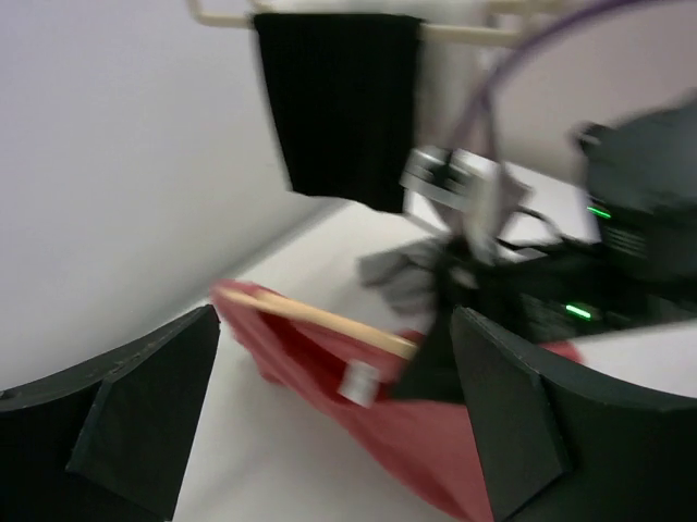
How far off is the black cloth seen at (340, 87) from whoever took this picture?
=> About 0.40 m
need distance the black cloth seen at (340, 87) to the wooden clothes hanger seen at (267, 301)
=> About 0.21 m
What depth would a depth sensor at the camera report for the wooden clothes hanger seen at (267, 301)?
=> About 0.35 m
